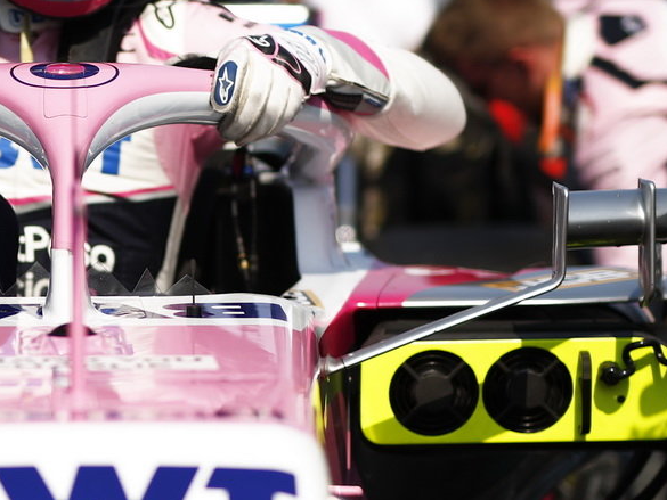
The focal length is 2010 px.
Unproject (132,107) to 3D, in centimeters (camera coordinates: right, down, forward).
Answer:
(-28, -20, 282)

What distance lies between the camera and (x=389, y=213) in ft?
25.8

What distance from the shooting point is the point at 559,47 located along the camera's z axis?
6281 mm

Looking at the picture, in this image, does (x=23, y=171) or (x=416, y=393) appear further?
(x=23, y=171)

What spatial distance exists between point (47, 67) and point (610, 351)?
901mm

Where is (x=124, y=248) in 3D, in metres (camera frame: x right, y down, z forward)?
(-0.38, 0.00, 3.67)

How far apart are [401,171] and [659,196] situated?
491 centimetres

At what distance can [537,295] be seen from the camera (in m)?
2.87

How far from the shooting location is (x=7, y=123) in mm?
2790

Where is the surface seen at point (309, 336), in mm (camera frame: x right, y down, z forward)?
(-32, 113, 2631)

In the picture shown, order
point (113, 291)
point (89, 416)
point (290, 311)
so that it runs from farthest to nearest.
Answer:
point (113, 291) > point (290, 311) > point (89, 416)

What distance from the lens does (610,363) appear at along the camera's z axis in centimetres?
293

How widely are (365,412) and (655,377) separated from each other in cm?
43

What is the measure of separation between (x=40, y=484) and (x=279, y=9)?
7.25ft

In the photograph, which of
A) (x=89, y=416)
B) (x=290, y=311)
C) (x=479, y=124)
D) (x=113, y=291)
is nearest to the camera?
(x=89, y=416)

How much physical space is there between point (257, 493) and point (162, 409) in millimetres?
166

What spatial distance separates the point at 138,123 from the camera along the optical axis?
111 inches

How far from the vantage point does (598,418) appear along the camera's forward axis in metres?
2.94

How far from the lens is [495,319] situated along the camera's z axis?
127 inches

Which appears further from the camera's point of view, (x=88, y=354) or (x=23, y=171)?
(x=23, y=171)

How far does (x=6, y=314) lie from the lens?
2.55 m

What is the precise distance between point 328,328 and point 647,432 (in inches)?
20.8

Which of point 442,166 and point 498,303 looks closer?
point 498,303
